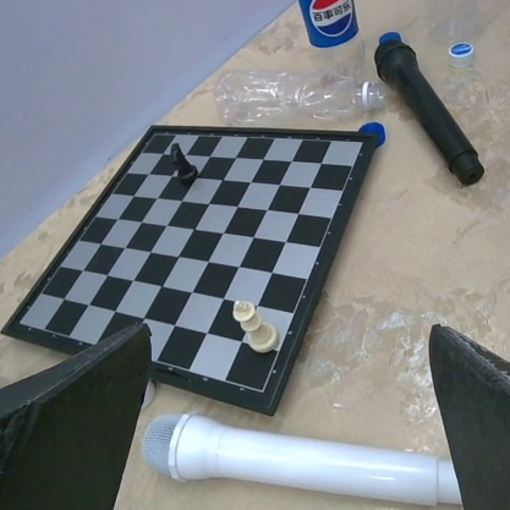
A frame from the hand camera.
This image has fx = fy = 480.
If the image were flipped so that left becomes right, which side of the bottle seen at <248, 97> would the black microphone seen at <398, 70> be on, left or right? left
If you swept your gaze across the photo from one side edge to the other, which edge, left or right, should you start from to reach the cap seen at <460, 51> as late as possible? left
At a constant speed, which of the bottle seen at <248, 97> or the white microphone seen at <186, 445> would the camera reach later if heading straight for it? the bottle
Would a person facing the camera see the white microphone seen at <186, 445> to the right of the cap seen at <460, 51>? yes
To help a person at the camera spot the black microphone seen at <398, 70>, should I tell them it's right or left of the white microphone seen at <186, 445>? right
